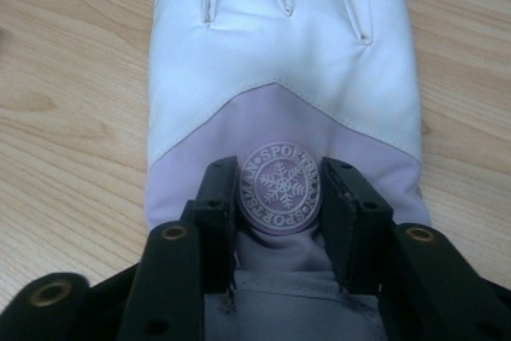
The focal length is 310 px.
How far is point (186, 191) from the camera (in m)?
0.101
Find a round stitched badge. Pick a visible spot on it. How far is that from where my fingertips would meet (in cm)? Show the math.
Where the fingertips would meet: at (272, 188), depth ≈ 11.2 cm
Round stitched badge: at (280, 196), depth ≈ 9.5 cm
Ahead = object depth - fingertip depth = 9.5 - 11.2 = -1.7 cm
Right of the fingertips ≈ 0.1 cm
Down from the fingertips ≈ 0.2 cm
Straight-line distance = √(ahead² + right² + down²) = √((-1.7)² + 0.1² + 0.2²) = 1.7 cm
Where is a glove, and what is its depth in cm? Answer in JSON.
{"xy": [283, 74], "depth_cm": 11.3}
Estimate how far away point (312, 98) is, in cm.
11.4
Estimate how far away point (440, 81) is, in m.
0.142
